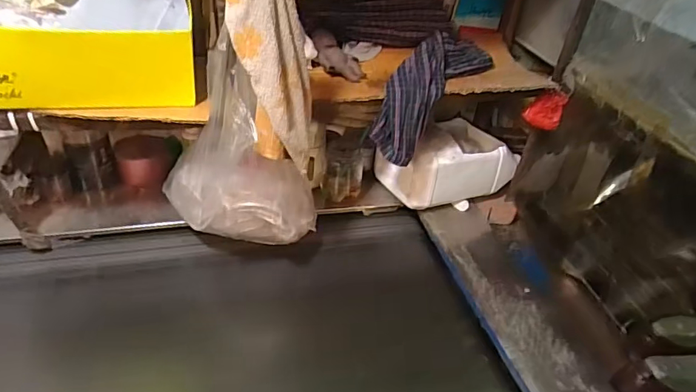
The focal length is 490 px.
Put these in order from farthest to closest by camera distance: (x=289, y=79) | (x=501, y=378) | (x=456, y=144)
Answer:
(x=456, y=144) > (x=501, y=378) > (x=289, y=79)

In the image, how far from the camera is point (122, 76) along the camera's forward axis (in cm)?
69.3

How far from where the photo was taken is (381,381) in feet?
2.411

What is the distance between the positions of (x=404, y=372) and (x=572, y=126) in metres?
0.530

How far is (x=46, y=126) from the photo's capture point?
0.709 meters

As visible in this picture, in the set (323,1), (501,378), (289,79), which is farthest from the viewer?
(323,1)

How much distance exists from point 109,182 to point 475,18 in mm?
844

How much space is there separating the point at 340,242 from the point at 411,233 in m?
0.147

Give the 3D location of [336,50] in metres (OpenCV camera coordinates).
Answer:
(-0.020, -0.259, 0.865)

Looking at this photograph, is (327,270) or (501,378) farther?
(327,270)

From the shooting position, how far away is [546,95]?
0.894 metres

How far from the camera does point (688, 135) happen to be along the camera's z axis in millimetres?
677

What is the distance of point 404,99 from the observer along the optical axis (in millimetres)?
803

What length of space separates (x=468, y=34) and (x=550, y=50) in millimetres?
192

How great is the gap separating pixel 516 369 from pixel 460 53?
1.874ft

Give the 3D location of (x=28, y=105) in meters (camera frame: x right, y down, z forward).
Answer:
(-0.443, -0.125, 0.674)

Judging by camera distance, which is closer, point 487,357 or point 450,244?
point 487,357

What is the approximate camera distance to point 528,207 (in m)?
1.065

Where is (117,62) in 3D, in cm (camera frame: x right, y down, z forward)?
(-32.2, -18.7, 68.1)

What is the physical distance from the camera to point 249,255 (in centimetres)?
91.3

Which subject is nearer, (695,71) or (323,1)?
(695,71)

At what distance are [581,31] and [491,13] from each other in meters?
0.257

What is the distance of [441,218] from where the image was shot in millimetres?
1012
